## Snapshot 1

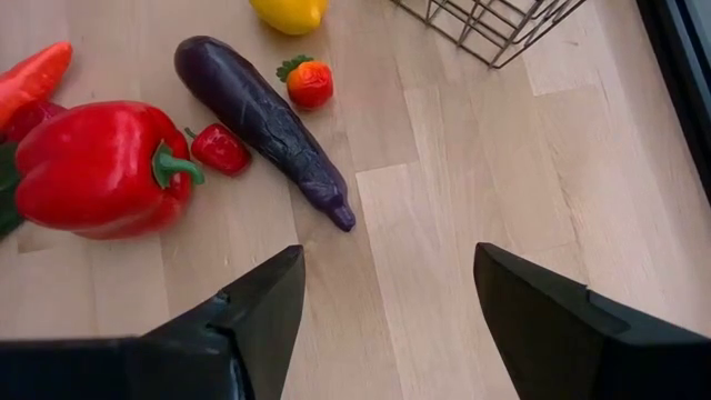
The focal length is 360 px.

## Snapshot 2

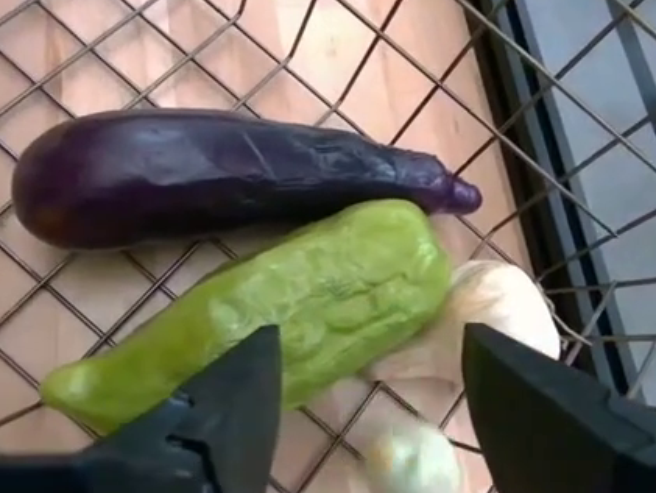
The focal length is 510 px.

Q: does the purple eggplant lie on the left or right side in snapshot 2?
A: Left
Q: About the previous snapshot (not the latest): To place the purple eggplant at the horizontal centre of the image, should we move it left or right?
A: Right
